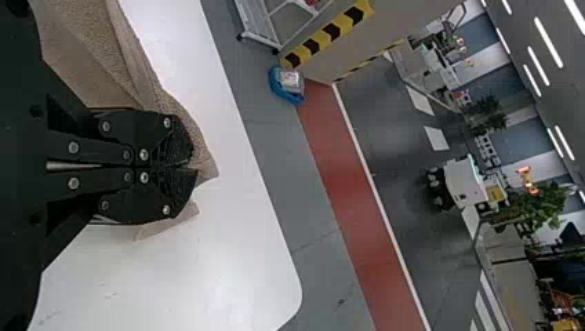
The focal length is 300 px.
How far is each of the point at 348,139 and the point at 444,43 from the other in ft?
27.399

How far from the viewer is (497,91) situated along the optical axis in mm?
12067

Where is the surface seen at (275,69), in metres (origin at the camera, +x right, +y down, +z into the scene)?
(-0.159, -0.689, 2.178)

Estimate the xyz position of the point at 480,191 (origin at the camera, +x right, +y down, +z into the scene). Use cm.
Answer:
(258.2, 37.7, 418.0)

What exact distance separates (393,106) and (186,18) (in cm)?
467.8

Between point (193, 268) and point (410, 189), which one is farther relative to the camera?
point (410, 189)

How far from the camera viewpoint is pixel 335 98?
305.2 cm

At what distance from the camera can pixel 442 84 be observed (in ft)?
25.042

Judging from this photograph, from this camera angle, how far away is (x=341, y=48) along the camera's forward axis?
236.7 cm

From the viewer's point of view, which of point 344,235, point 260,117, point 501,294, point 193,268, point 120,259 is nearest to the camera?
point 120,259

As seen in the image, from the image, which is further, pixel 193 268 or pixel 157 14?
pixel 157 14

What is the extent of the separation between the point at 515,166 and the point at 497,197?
6652mm

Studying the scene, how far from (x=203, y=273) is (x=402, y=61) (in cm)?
686.0

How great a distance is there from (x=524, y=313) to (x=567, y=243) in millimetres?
2747

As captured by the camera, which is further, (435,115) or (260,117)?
(435,115)

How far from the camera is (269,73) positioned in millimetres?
2196

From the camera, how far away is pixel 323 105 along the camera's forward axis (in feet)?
9.043

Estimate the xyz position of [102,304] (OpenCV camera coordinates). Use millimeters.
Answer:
(-186, 134, 284)

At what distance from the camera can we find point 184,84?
46.7 centimetres

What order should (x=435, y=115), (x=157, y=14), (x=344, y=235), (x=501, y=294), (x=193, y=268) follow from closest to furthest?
(x=193, y=268) < (x=157, y=14) < (x=344, y=235) < (x=501, y=294) < (x=435, y=115)

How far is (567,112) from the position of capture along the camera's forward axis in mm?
7666

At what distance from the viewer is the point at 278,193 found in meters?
1.792

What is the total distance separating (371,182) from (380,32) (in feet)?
4.518
